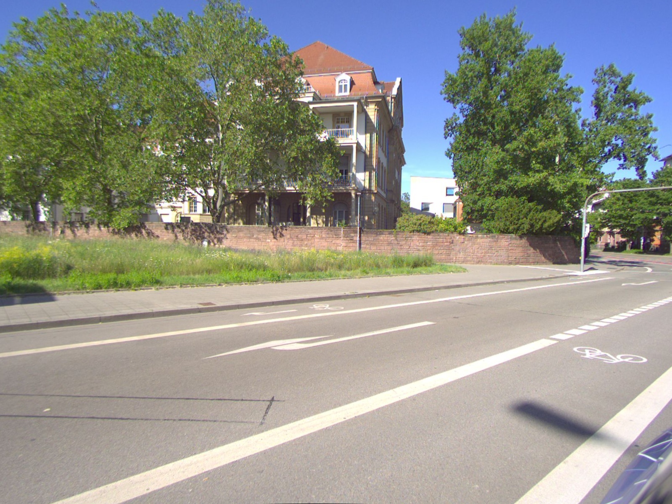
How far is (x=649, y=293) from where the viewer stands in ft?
48.3

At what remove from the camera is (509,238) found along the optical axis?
32263mm

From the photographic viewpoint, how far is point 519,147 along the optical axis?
32.8m

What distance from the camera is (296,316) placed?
8.92 meters

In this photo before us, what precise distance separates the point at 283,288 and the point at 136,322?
517 centimetres

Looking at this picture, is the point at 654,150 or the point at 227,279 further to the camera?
the point at 654,150

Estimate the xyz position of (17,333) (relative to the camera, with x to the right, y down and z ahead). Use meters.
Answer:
(-5.27, 1.29, 6.67)

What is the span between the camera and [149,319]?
8103 mm

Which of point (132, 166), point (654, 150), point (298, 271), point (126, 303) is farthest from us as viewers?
point (654, 150)

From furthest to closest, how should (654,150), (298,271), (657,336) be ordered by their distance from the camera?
1. (654,150)
2. (298,271)
3. (657,336)

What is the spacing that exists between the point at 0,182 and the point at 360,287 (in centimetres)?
4210

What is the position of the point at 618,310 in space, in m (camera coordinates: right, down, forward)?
(6.94, 1.38, 10.61)

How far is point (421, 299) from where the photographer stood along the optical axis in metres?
12.1

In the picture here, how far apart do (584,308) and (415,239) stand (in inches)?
773

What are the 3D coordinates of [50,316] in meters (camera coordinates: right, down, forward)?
(-5.28, 1.16, 7.48)

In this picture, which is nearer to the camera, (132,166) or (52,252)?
(52,252)

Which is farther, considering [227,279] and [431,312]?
[227,279]

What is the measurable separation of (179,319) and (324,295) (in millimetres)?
4532

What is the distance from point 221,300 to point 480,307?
21.1 ft

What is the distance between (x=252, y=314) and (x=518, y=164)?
3237 centimetres

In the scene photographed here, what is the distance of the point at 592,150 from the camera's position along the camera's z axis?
3481cm

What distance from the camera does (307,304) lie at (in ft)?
35.1

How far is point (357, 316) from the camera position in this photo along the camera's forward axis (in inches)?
356
